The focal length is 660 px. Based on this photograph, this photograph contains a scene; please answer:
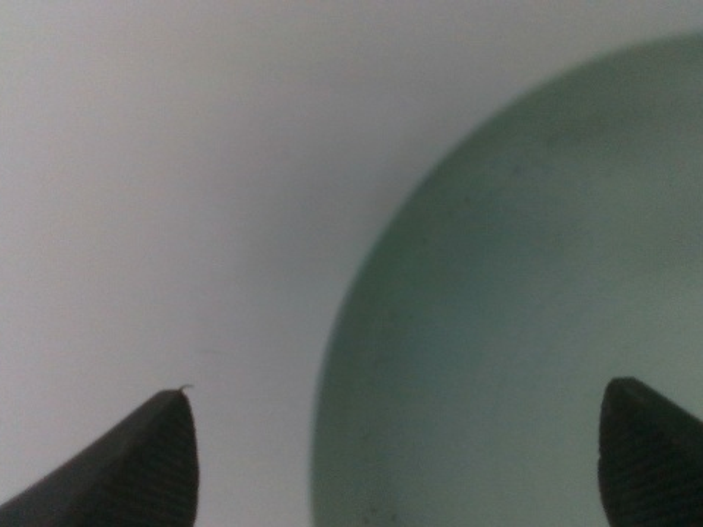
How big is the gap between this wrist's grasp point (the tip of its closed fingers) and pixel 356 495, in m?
0.06

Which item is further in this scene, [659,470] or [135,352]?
[135,352]

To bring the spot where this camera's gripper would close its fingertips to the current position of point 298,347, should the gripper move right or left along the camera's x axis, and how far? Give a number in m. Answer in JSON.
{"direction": "left", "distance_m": 0.022}

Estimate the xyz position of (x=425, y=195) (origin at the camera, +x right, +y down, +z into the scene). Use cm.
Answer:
(1.9, -1.7, 16.5)

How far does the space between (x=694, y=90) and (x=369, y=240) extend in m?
0.09

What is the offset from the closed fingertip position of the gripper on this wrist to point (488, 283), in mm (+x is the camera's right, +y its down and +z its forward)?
(25, -26, 43)

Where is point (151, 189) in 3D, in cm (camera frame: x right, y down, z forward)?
(-5.0, -1.8, 16.7)

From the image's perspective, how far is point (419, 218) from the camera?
165 mm

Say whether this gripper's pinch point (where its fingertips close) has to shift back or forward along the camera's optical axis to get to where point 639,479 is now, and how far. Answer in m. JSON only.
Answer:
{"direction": "back", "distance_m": 0.018}

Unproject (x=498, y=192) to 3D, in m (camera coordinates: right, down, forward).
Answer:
(0.037, -0.018, 0.164)

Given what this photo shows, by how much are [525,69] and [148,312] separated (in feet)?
0.36

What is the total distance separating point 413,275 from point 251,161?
0.05 metres

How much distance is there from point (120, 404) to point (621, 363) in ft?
0.41

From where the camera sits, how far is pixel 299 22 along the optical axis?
16.6cm

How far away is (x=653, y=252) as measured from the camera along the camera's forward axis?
0.16 meters

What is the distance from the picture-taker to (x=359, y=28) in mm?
166

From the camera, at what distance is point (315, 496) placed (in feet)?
0.55

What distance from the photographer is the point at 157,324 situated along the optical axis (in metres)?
0.17

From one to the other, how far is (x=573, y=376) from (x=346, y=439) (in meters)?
0.06

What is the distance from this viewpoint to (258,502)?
0.546 feet

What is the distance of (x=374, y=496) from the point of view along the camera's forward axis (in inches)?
6.55

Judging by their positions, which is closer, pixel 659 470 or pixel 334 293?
pixel 659 470

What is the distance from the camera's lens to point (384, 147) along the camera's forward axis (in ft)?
0.54

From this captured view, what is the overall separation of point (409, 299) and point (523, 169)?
0.04 m
